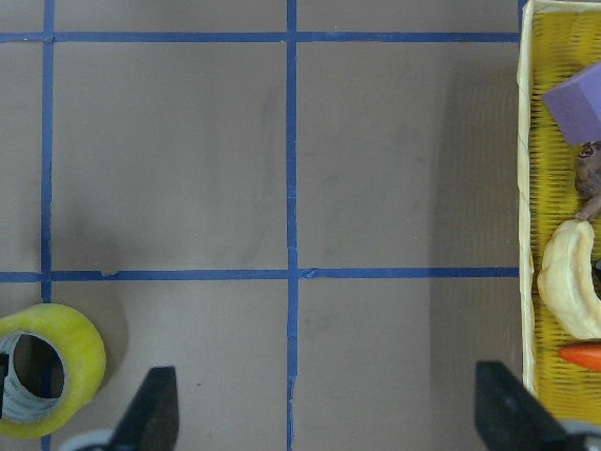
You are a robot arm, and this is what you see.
What vertical offset, in the gripper frame, lies between the tape @ <33, 416> and the gripper's approach axis in m?
0.170 m down

Distance from the jaw tips to the tape @ <33, 416> along the approach axis in m?
~0.267 m

Which way should the end effector shift to line up with the tape @ <33, 416>, left or right?
left

